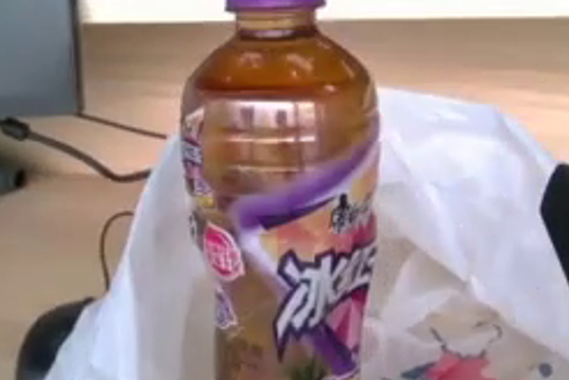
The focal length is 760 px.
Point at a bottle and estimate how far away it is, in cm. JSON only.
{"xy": [278, 123], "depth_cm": 21.3}
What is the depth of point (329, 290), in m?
0.233
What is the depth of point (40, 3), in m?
0.506
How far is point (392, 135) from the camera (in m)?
0.366
